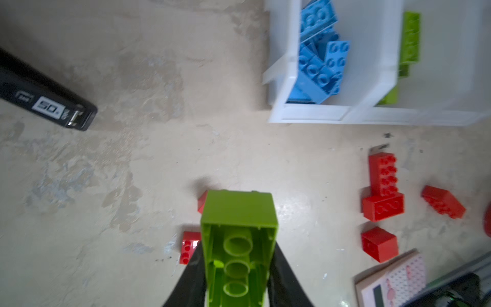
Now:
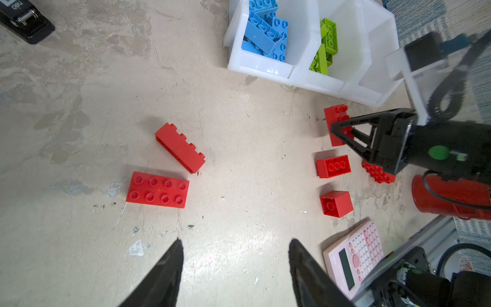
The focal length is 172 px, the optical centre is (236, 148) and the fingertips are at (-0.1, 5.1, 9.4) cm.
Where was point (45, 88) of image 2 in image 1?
[102, 170]
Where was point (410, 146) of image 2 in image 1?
out of view
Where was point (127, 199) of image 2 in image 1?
[180, 254]
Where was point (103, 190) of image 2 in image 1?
[161, 248]
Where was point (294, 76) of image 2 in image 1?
[348, 117]
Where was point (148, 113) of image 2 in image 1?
[189, 177]
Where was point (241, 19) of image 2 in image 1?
[287, 81]
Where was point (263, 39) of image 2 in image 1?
[312, 87]
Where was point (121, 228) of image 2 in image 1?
[178, 274]
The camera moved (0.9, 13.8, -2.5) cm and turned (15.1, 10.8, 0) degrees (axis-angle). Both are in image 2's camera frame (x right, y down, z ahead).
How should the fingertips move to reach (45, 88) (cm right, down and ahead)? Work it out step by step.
In image 1: (102, 170)
Lens distortion: small
With the camera's turn undone = (102, 170) rotated by (-15.1, -10.8, 0) degrees = (25, 229)
Shift in y = 229 - 88 = 141 px
Pixels from centre = 229 - 148 = 81 px
Depth = (focal length * move down - pixels from centre * move ahead) / shift = (172 * 13.8 - 81 * (-2.5)) / 141 = (2373.6 - (-202.5)) / 141 = 2576.1 / 141 = 18.3 cm
Right of the camera: about -20.3 cm
Down from the camera: about -6.0 cm
From the fingertips = (right, down, depth) - fingertips = (-20.3, -6.0, 18.3) - (-0.1, 5.1, 9.4) = (-20.2, -11.1, 8.9) cm
Between the fingers? no
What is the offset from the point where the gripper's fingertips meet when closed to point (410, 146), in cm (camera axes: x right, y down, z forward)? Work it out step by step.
In image 1: out of view, so can't triangulate
Estimated depth: about 20.9 cm
Right of the camera: about 21.3 cm
Down from the camera: about -0.1 cm
From the fingertips = (right, down, depth) - fingertips = (21.3, -0.1, 20.9) - (-0.1, 5.1, 9.4) = (21.4, -5.2, 11.5) cm
Between the fingers? no
